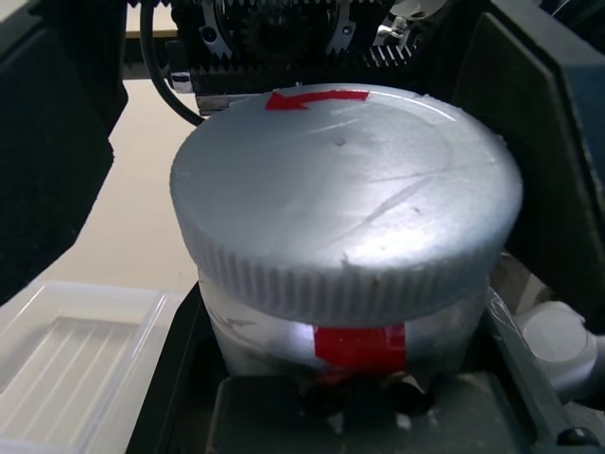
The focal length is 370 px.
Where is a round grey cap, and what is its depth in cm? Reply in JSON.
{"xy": [350, 199], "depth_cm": 5.7}
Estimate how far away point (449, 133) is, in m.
0.067
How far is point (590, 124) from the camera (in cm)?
5.5
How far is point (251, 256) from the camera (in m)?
0.052
